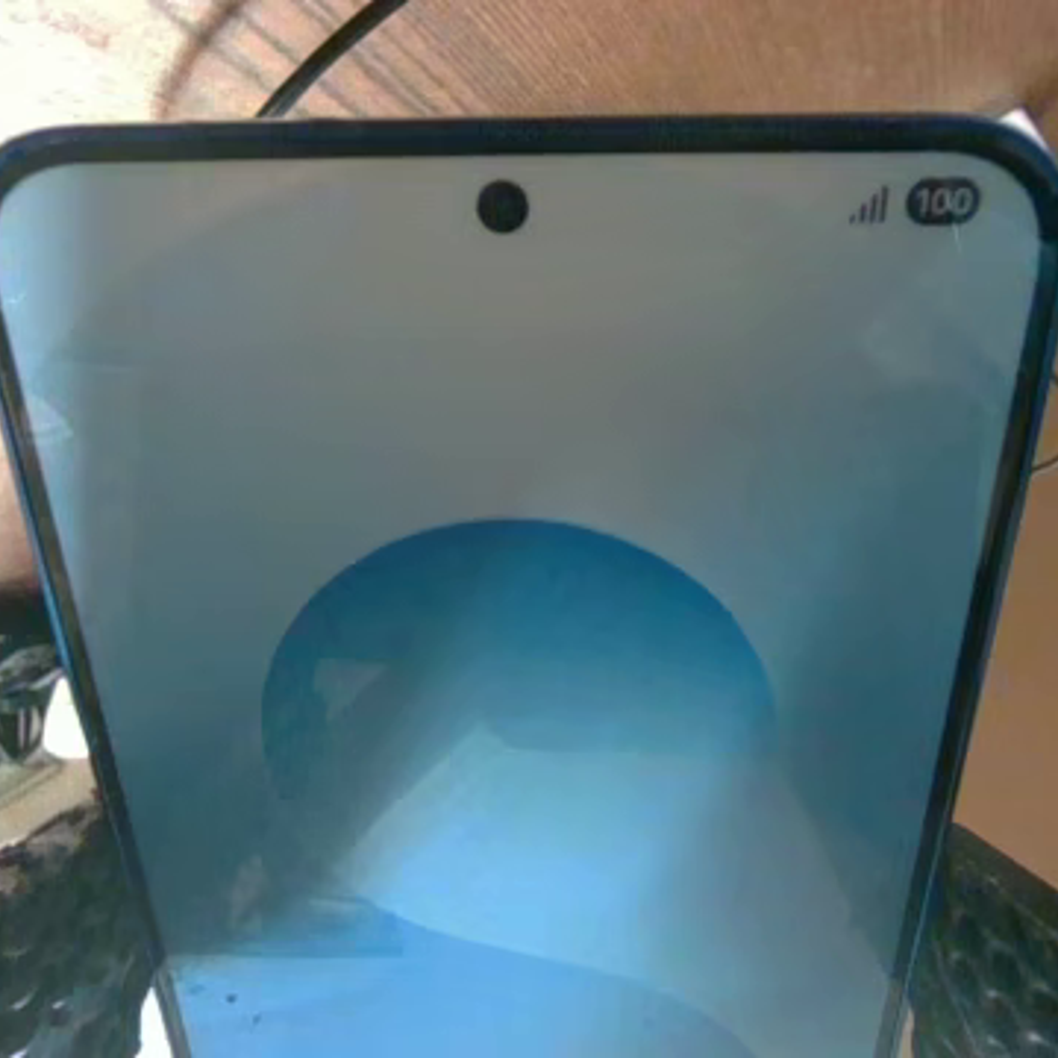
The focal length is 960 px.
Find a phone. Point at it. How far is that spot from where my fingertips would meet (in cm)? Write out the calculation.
Where the fingertips would meet: at (535, 869), depth ≈ 9.5 cm
Phone: at (521, 412), depth ≈ 6.8 cm
Forward = object depth − fingertip depth = 6.8 − 9.5 = -2.7 cm
Right of the fingertips ≈ -0.1 cm
Down from the fingertips ≈ -4.2 cm
Distance = √(forward² + right² + down²) = √((-2.7)² + (-0.1)² + (-4.2)²) = 5.0 cm
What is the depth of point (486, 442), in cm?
6.9
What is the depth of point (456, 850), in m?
0.085
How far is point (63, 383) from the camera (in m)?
0.068
